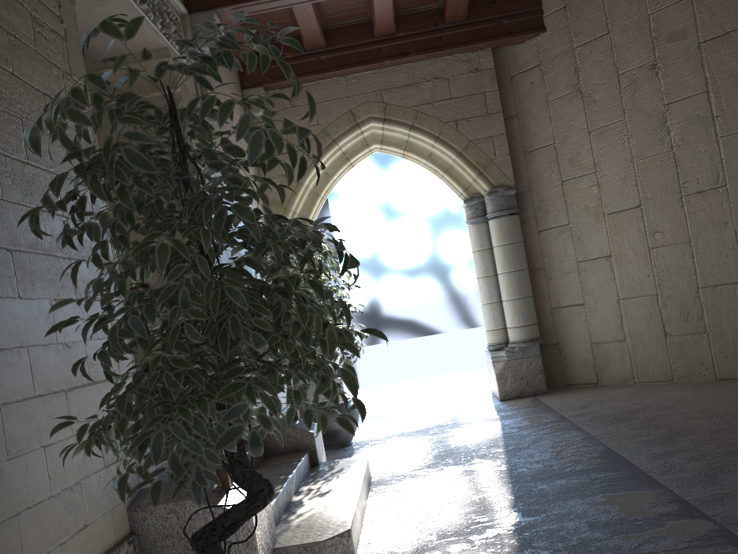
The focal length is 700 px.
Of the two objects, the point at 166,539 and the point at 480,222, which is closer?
the point at 166,539

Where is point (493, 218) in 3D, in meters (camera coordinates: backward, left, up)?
(-5.92, -1.05, 0.49)

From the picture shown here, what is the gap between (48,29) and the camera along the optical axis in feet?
7.94

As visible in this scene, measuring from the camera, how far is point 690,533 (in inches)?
89.1

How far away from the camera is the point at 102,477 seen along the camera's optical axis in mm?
2182

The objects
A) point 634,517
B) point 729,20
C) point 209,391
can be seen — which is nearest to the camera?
point 209,391

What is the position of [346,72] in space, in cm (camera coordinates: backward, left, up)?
(-594, 19, 171)

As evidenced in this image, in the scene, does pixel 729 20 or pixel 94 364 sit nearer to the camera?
pixel 94 364

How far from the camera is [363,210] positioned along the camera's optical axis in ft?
25.7

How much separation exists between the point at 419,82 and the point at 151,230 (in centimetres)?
473

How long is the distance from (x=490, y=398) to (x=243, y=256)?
15.2 feet

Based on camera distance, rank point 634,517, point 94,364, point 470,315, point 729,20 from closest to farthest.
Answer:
point 94,364 < point 634,517 < point 729,20 < point 470,315

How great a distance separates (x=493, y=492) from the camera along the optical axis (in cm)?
314

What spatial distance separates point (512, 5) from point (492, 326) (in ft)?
8.72

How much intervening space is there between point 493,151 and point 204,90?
8.42 ft

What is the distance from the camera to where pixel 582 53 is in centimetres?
560

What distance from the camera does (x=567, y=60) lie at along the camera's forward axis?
570 cm

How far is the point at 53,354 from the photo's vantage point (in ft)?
6.66

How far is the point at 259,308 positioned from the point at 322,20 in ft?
15.8

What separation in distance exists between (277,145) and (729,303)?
14.5 ft

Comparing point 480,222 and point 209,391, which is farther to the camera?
point 480,222

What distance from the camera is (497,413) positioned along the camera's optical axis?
522cm

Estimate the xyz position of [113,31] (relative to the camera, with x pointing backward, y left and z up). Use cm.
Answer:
(-139, 50, 48)
